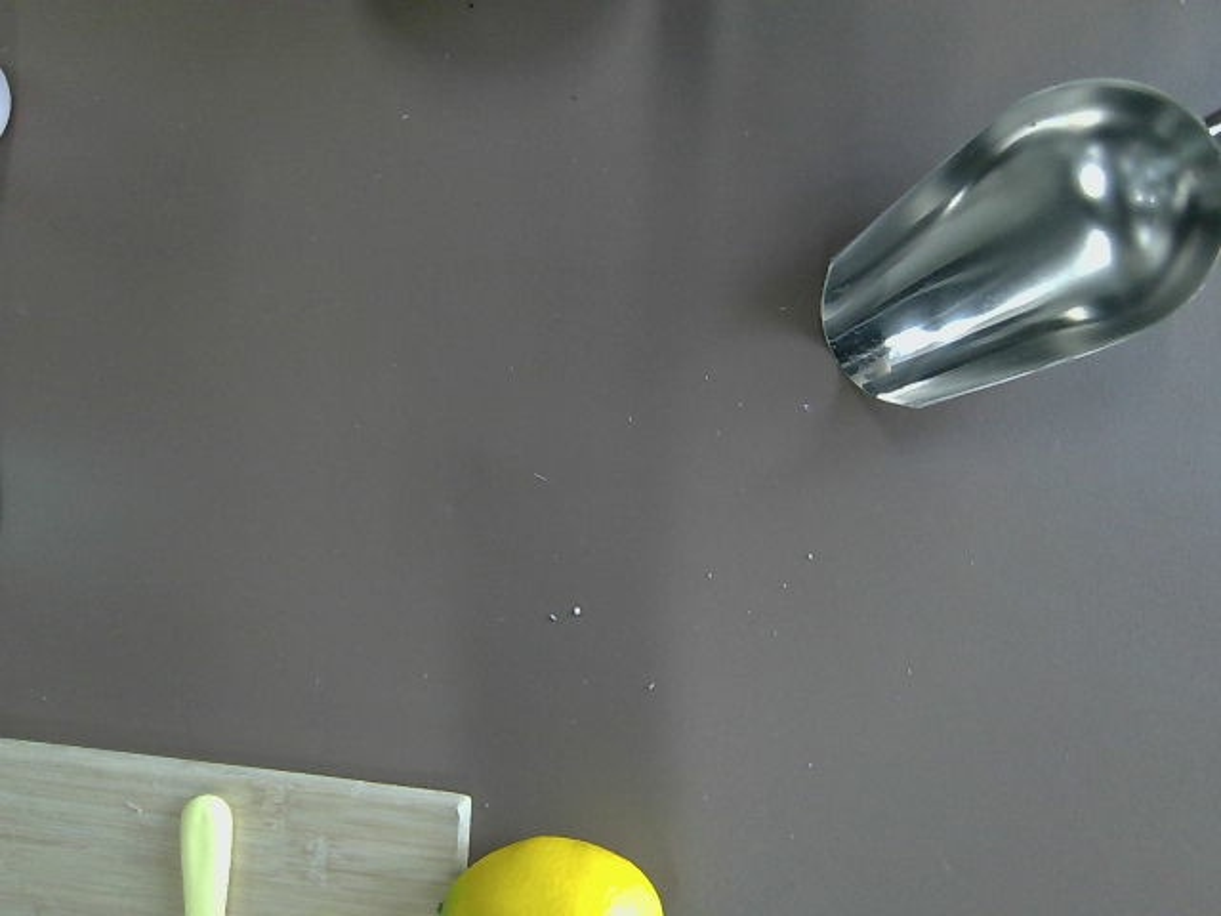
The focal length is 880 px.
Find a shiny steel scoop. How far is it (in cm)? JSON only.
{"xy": [1065, 229], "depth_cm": 33.5}
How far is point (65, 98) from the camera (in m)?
0.424
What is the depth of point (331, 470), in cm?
40.0
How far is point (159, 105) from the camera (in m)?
0.417
